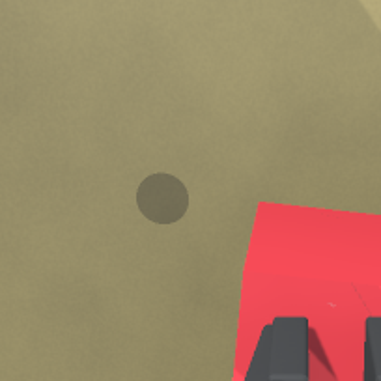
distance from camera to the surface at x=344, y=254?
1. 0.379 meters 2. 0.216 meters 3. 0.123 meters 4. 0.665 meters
3.
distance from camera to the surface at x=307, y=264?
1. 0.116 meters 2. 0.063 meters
1.
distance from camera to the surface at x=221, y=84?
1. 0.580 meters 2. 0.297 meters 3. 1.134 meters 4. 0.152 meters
4.
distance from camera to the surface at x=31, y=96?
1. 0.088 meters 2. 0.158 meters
2.
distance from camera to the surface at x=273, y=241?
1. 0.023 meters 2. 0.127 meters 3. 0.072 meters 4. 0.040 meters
2.
